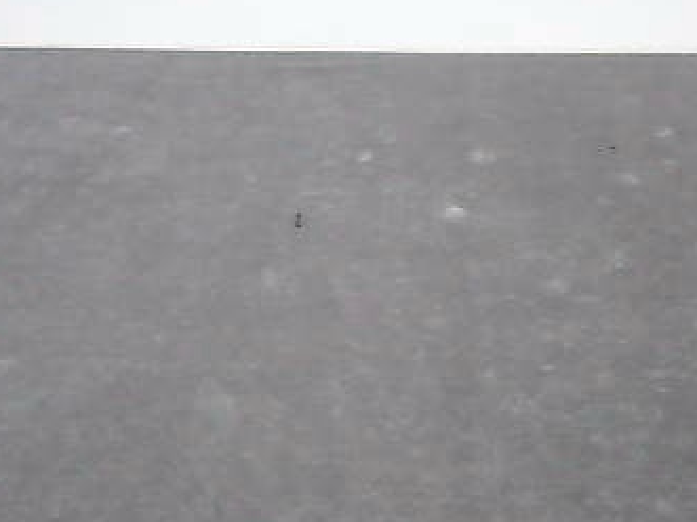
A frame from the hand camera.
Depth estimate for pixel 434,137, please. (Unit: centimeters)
It's roughly 56.5 cm from the lens.

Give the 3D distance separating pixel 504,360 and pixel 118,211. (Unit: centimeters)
It's about 22.0 cm.

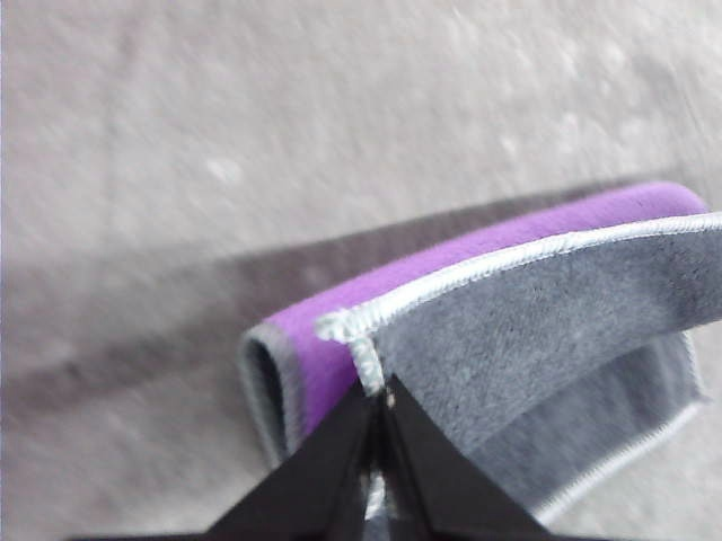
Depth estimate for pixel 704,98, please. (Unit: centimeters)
It's roughly 33.1 cm from the lens.

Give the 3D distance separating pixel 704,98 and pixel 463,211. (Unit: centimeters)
It's about 23.3 cm.

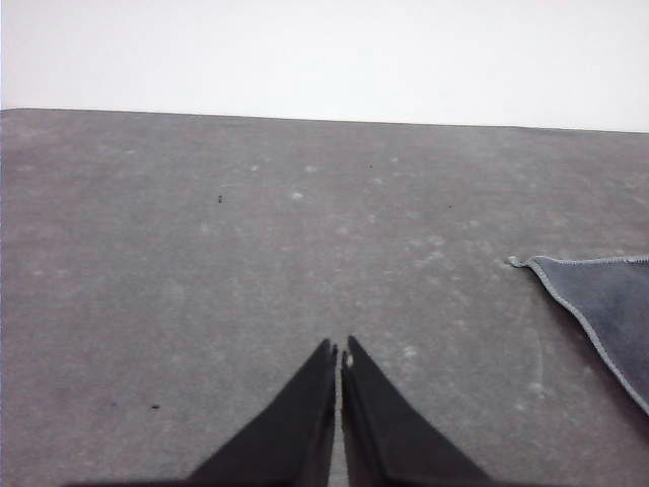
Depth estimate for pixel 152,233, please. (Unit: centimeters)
It's roughly 39.6 cm from the lens.

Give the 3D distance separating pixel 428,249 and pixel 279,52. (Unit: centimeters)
It's about 40.0 cm.

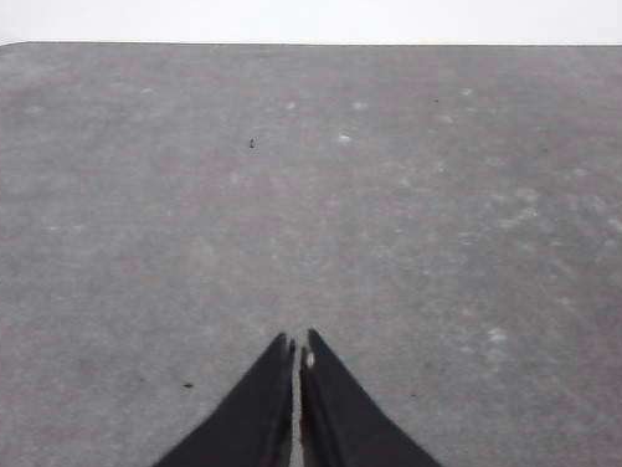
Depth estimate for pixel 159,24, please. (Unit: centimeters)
It's roughly 67.3 cm from the lens.

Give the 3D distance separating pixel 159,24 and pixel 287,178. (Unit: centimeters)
It's about 37.1 cm.

